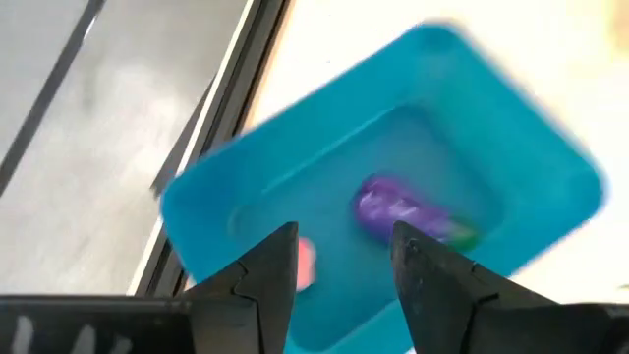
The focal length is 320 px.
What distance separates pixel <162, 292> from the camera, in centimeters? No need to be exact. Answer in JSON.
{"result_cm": 19}
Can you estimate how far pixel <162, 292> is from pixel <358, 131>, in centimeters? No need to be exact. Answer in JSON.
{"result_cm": 17}
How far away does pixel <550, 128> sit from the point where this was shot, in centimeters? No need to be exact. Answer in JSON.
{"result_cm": 15}
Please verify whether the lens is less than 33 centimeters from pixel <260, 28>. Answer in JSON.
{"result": true}
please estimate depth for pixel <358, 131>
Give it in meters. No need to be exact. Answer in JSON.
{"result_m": 0.23}
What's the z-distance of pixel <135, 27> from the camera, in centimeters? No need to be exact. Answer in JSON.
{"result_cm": 119}
